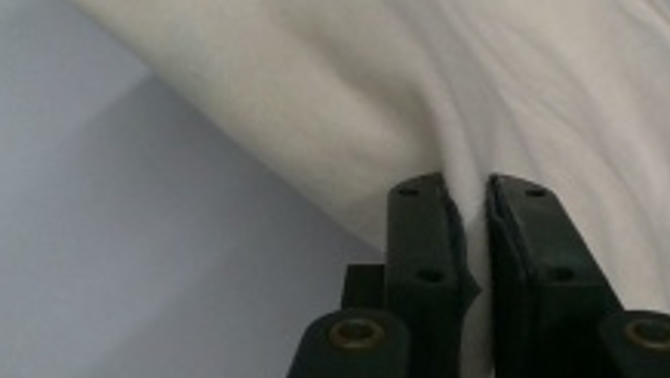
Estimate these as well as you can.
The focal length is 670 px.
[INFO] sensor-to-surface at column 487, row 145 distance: 0.12 meters
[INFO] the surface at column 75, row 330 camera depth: 0.16 meters
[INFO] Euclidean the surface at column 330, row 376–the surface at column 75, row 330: 0.11 meters
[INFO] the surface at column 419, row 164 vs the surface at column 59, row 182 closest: The surface at column 419, row 164
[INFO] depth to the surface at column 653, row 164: 0.16 meters
